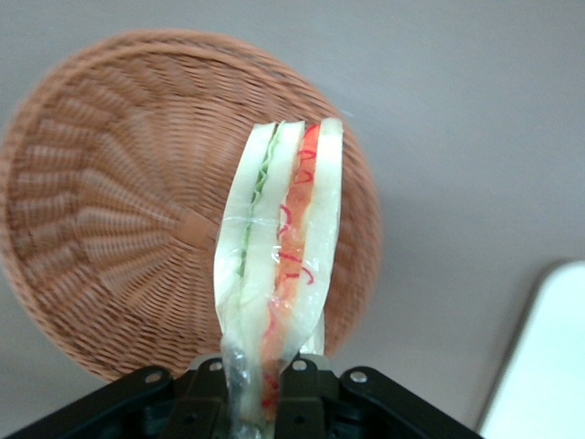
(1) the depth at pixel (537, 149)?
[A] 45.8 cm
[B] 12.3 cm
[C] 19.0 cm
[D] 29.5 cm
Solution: [D] 29.5 cm
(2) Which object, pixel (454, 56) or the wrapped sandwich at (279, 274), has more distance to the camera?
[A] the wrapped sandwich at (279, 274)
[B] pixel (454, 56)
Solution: [B] pixel (454, 56)
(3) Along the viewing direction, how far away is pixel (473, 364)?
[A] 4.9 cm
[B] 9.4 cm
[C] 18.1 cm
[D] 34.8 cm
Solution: [D] 34.8 cm
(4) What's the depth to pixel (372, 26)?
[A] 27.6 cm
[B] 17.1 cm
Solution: [A] 27.6 cm
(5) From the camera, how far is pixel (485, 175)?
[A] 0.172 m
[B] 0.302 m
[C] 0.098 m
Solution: [B] 0.302 m
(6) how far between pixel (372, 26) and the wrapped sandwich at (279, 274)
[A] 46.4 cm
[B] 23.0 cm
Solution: [B] 23.0 cm
